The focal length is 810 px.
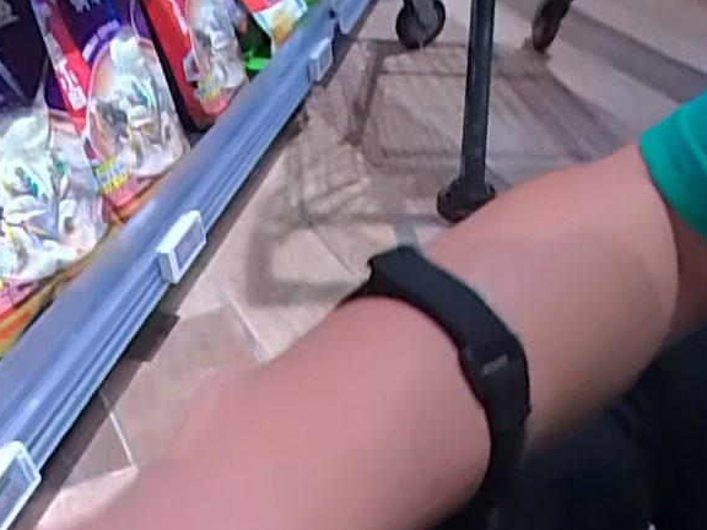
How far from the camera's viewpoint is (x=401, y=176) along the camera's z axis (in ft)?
3.46

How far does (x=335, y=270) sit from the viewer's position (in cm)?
87.8

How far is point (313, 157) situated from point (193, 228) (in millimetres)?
366

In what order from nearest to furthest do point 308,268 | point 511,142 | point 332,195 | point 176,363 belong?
point 176,363, point 308,268, point 332,195, point 511,142

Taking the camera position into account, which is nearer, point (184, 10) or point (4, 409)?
point (4, 409)

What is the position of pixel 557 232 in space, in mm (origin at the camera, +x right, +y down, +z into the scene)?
(71, -11, 289)

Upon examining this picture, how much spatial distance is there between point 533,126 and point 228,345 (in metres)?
0.59

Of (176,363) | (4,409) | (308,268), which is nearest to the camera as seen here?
(4,409)

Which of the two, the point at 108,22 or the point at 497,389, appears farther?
the point at 108,22

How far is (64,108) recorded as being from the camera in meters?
0.63

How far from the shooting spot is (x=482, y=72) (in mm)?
791

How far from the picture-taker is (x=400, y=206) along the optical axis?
101.0cm

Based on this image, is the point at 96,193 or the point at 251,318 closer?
the point at 96,193

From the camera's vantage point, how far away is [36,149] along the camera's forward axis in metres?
0.59

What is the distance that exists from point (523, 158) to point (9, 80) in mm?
710

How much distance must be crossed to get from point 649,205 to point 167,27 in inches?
22.40

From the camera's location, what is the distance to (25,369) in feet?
1.74

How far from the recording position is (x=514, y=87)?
1222mm

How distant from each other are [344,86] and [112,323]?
0.65 meters

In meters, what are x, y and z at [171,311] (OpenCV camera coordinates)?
(-0.180, 0.045, 0.794)

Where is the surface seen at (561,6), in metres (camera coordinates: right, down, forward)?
(0.336, -0.418, 1.330)

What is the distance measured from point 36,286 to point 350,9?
0.72 m

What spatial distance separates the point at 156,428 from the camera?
0.70 meters
